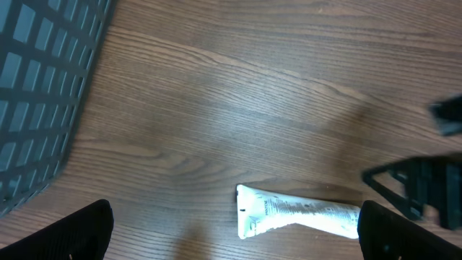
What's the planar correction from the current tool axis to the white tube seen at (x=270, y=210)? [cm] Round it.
6 cm to the right and 19 cm down.
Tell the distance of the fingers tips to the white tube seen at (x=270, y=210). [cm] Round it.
roughly 28 cm
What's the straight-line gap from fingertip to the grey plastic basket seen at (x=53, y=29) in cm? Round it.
22 cm.
